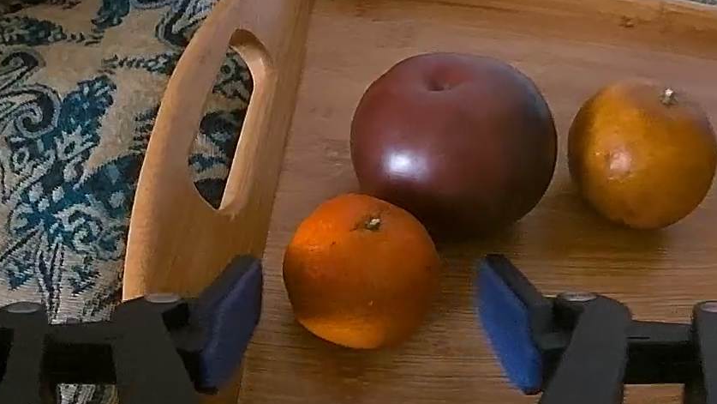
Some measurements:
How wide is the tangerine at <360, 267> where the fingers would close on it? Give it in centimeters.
About 4.1 centimeters
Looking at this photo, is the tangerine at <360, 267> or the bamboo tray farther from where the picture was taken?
The bamboo tray
